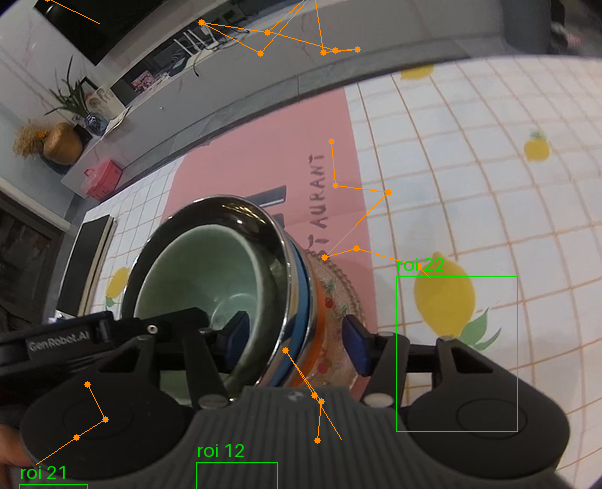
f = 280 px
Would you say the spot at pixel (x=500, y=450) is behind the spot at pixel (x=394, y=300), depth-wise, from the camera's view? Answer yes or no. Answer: no
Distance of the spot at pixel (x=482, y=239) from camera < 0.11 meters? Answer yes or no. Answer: no
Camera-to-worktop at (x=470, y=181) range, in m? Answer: 0.218
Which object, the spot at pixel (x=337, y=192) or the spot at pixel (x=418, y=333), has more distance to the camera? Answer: spot at pixel (x=337, y=192)
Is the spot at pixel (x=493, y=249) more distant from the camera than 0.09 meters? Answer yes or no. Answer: yes
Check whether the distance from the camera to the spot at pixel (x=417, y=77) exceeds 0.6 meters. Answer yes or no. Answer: no
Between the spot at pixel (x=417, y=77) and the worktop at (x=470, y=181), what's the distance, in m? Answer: 0.188
